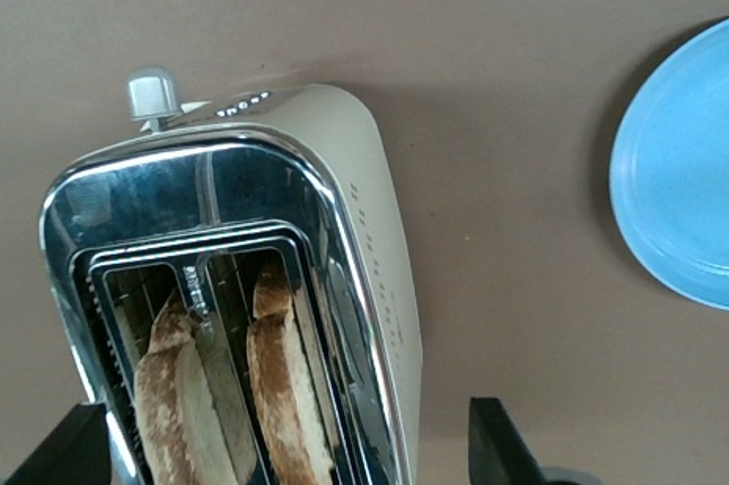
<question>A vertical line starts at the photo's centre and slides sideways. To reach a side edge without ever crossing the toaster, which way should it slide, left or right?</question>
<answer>right</answer>
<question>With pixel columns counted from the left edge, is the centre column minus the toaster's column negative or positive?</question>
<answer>positive</answer>
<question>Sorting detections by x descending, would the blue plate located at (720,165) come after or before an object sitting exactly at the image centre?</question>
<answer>before</answer>
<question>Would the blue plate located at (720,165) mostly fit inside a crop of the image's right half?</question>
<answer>yes</answer>
